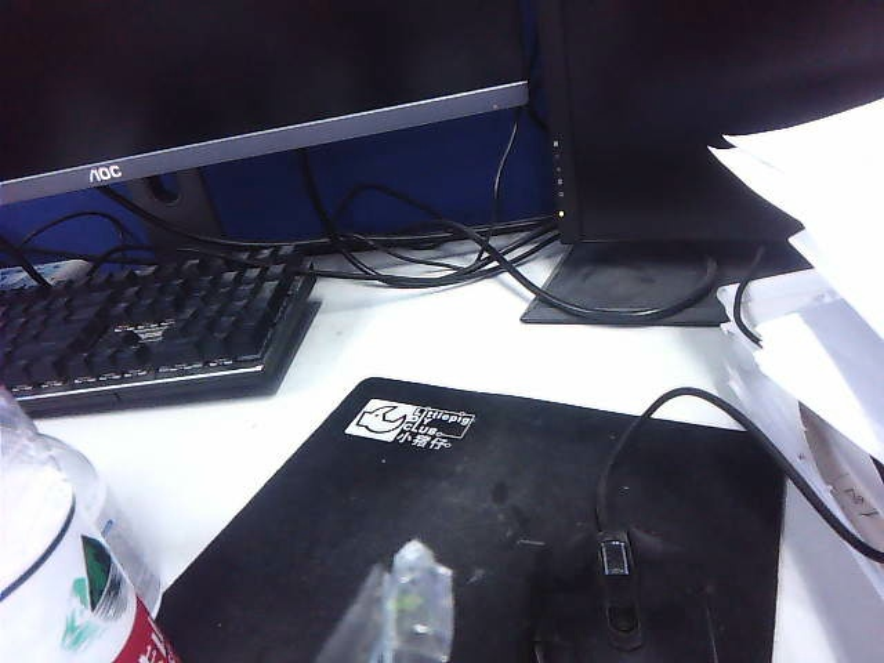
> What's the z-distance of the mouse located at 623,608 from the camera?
207 millimetres
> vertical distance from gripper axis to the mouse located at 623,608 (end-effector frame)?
104 millimetres down
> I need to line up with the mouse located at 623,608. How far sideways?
64 millimetres to the right
